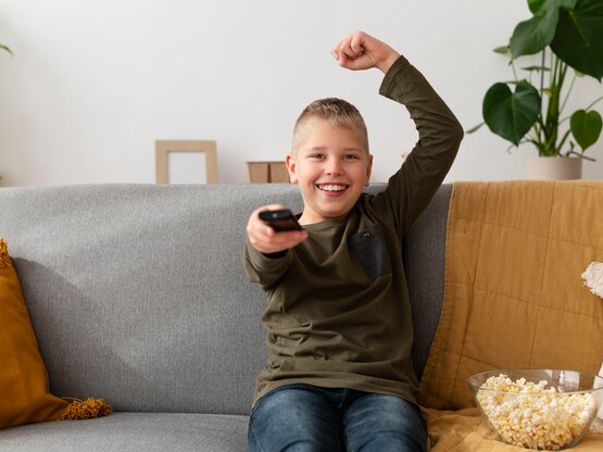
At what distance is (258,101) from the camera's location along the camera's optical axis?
3079 millimetres

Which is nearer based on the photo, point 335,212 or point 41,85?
point 335,212

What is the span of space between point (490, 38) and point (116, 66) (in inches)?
55.7

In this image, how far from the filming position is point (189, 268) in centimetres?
186

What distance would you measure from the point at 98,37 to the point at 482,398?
2.21 meters

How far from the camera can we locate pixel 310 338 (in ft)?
5.20

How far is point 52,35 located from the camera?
3115 millimetres

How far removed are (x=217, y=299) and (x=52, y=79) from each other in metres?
1.67

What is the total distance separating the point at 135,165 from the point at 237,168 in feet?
1.30

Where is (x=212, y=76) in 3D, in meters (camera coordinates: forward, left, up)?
(3.08, 0.34, 0.57)

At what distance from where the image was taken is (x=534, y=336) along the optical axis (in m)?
1.74

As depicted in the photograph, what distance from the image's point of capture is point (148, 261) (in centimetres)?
187

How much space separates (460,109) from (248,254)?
168cm

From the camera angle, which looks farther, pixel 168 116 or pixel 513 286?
pixel 168 116

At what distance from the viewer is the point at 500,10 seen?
119 inches

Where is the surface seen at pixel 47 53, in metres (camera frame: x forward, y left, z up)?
(3.12, 0.98, 0.66)

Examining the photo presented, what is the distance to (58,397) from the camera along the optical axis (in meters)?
1.83

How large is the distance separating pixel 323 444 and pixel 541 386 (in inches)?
17.5

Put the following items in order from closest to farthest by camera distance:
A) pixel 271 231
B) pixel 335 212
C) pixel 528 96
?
pixel 271 231
pixel 335 212
pixel 528 96

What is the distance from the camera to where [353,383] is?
4.98ft

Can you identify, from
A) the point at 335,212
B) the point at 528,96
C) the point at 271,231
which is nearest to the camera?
the point at 271,231

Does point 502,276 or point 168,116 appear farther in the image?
point 168,116

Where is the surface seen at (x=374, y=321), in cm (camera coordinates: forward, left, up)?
(160, -14, -19)
